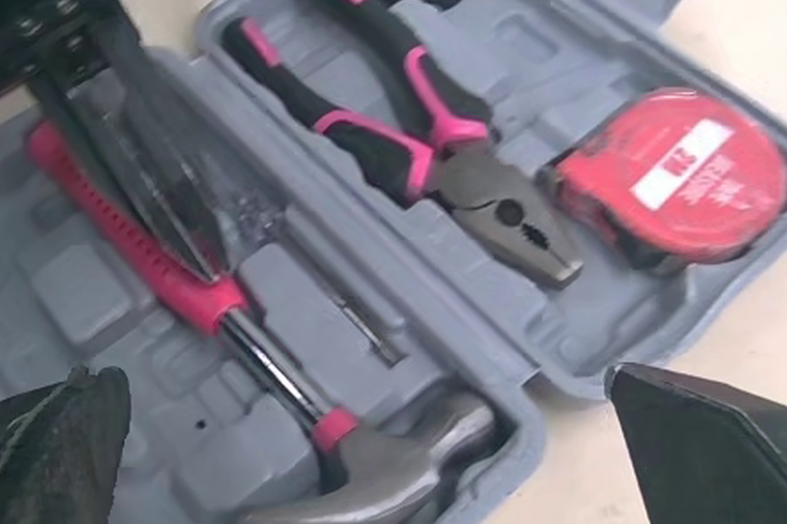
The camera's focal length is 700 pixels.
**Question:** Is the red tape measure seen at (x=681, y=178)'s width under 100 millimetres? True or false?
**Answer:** true

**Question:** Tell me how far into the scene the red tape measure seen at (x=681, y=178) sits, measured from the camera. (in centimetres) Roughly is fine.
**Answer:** It's 21 centimetres away.

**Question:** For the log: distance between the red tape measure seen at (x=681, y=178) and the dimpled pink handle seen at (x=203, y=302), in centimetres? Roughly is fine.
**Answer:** 15 centimetres

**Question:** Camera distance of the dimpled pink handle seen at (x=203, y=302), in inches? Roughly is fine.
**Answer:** I'd say 8 inches.

